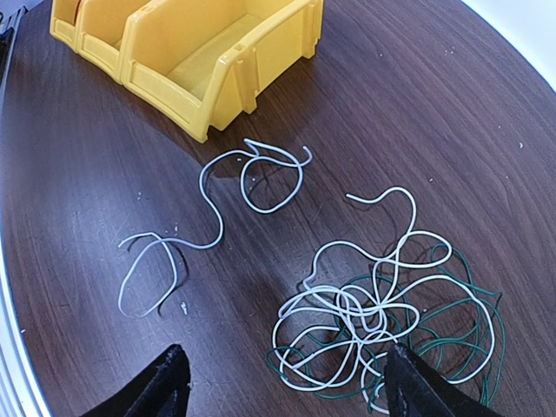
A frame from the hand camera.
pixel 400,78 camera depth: 26.4 cm
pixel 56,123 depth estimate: 26.3 cm
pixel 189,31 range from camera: 24.9 cm
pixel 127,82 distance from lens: 23.1 cm
